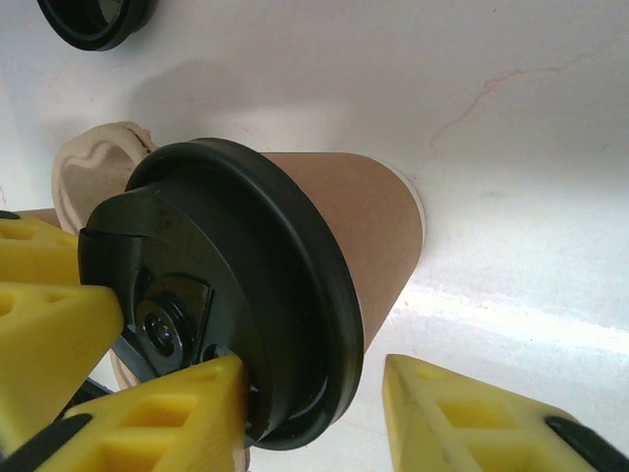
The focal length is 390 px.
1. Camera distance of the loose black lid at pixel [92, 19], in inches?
9.2 inches
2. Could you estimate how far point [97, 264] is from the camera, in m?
0.108 meters
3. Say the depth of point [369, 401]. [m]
0.208 meters
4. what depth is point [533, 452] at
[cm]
5.8 centimeters
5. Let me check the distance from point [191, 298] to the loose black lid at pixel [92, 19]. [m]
0.233 meters
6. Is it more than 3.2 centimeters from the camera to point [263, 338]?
yes
